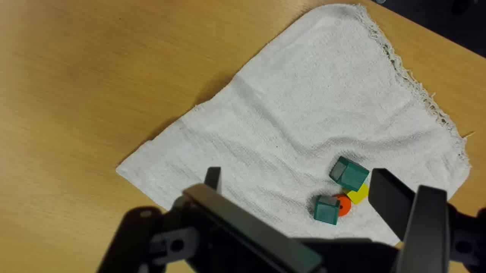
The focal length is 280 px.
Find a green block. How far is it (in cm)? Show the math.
Position in the image: (351, 174)
Edges: (341, 186), (355, 163)
Span in the image = sqrt((355 - 341)^2 + (186 - 163)^2) = 27 px
True span ≈ 4.0 cm
Distance = focal length * true span / span in the image = 280 * 4.0 / 27 = 41.5 cm
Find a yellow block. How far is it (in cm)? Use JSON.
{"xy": [357, 193], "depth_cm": 43.9}
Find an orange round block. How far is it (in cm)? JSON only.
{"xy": [344, 205], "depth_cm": 44.0}
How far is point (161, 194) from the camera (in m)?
0.41
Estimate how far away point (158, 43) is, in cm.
34.5
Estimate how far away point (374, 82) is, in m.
0.40
